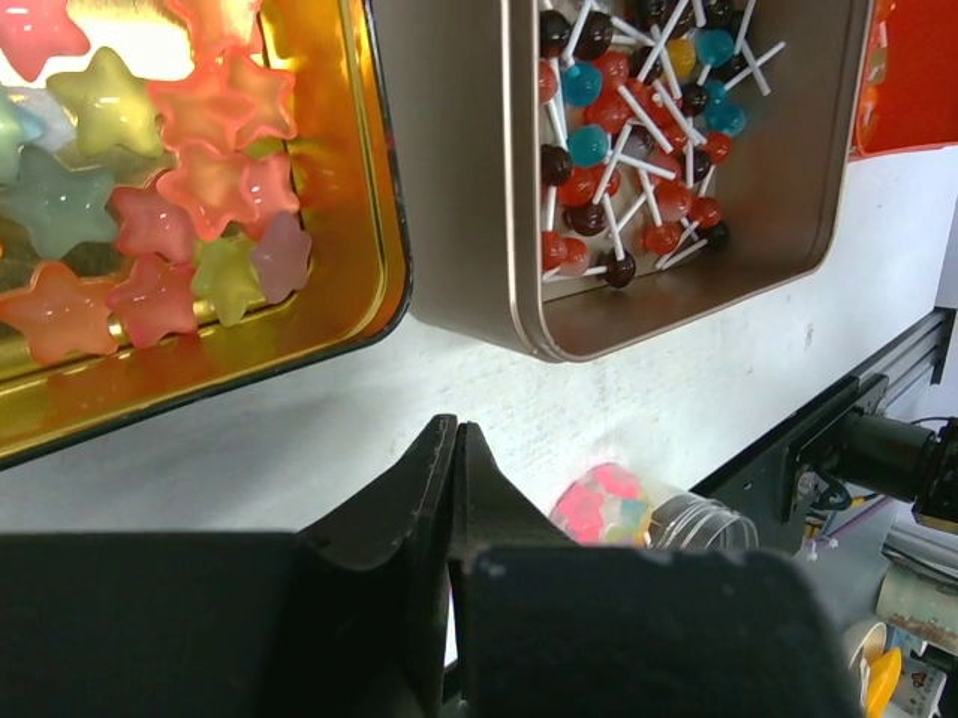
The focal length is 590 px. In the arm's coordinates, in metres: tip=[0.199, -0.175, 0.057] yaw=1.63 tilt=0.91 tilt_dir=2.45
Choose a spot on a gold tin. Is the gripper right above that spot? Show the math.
Gold tin: pixel (342, 247)
Spot straight below the gripper: (364, 391)
Gap right in the picture ≈ -0.016 m
Gap up in the picture ≈ 0.045 m
Picture right, in the arm's axes = (cos(yaw), sin(yaw)) = (cos(1.63), sin(1.63)) = (-0.059, 0.998)
Picture up, in the arm's axes = (-sin(yaw), cos(yaw)) = (-0.998, -0.059)
Move = gap right × picture right + gap up × picture up = -0.016 × (-0.059, 0.998) + 0.045 × (-0.998, -0.059) = (-0.044, -0.019) m
Target = tip + move = (0.199, -0.175) + (-0.044, -0.019) = (0.155, -0.194) m
Distance to move = √((-0.044)² + (-0.019)²) = 0.048 m
Lined up (within 0.02 m)? 0.048 ≥ 0.02, so no
